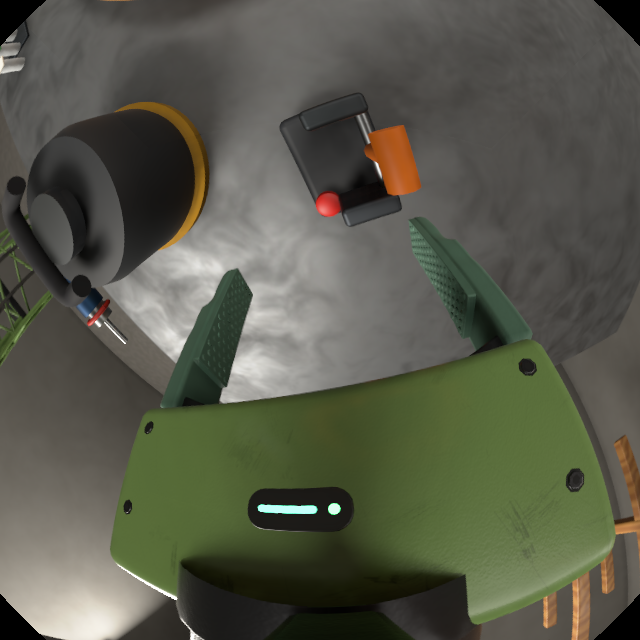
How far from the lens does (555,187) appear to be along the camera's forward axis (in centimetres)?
16.1

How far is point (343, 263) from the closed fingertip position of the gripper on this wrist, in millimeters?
104

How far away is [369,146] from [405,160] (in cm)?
4.5

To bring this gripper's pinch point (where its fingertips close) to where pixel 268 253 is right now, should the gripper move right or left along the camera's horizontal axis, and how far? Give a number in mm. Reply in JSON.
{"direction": "left", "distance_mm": 52}

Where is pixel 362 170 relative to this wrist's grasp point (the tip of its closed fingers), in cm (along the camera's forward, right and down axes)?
(0.9, 2.6, -6.6)

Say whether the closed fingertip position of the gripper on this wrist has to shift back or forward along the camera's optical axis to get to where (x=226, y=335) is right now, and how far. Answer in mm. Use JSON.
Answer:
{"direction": "back", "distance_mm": 24}

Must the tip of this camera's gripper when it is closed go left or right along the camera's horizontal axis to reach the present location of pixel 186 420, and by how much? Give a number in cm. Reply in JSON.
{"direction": "left", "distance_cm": 3.6}

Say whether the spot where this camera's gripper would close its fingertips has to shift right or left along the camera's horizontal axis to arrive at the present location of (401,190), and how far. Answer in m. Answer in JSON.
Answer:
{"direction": "right", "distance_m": 0.031}

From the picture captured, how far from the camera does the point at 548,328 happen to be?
303mm

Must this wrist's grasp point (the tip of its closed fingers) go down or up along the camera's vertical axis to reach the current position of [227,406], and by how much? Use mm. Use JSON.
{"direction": "down", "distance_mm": 56}

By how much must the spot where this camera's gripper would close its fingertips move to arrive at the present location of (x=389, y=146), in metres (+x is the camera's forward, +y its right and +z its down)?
(-0.063, 0.024, -0.031)

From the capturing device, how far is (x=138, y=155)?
102mm

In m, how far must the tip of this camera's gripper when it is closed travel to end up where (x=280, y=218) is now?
0.095

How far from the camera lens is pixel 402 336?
0.311 metres

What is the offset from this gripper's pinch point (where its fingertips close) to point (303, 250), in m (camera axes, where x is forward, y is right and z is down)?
(0.091, -0.018, -0.030)

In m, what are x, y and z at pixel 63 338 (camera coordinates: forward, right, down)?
(1.137, -1.820, 0.131)

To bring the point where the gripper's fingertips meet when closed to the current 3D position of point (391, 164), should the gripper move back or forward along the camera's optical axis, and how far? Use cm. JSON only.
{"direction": "back", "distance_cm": 5.7}

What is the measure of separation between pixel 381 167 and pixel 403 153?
0.039 ft

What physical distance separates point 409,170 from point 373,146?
0.058ft

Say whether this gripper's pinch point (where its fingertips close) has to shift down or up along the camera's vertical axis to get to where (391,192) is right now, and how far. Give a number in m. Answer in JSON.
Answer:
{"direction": "up", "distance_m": 0.019}
